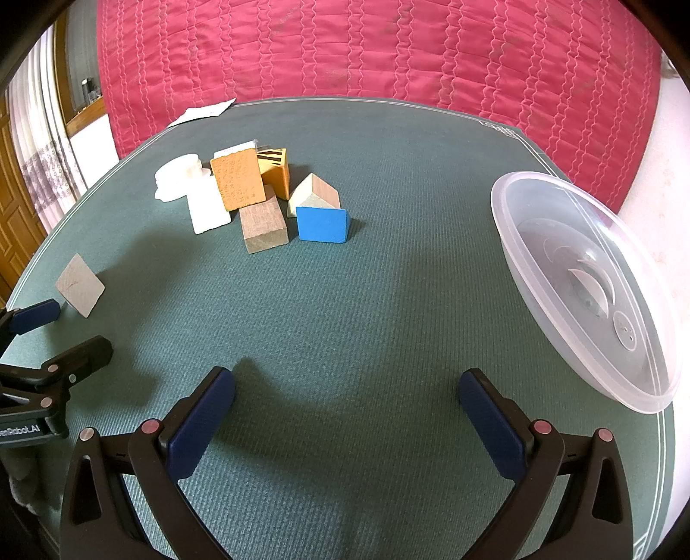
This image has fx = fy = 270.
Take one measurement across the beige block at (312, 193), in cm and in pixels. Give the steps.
Real size ≈ 3.4 cm
Edges: (290, 197), (335, 189)
Apparent size = sqrt((335 - 290)^2 + (197 - 189)^2) = 46 px
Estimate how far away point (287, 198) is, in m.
0.192
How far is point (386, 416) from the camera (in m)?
0.103
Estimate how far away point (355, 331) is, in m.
0.128
